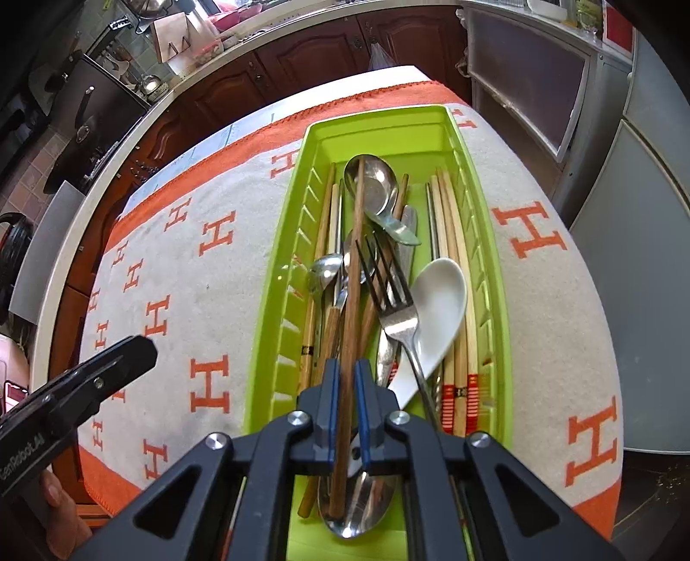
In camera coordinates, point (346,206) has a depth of 19.4 cm.
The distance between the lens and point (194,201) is 28.3 cm.
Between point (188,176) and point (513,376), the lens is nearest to point (513,376).
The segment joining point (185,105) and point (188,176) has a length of 75.8 cm.
